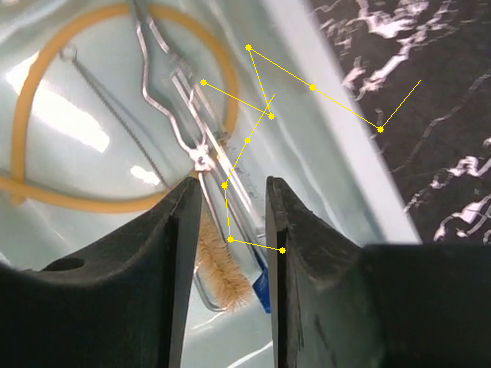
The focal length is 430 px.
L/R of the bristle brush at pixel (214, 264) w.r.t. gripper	Left
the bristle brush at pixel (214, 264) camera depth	30.7 cm
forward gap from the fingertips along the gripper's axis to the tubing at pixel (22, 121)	9.3 cm
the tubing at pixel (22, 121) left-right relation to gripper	Left
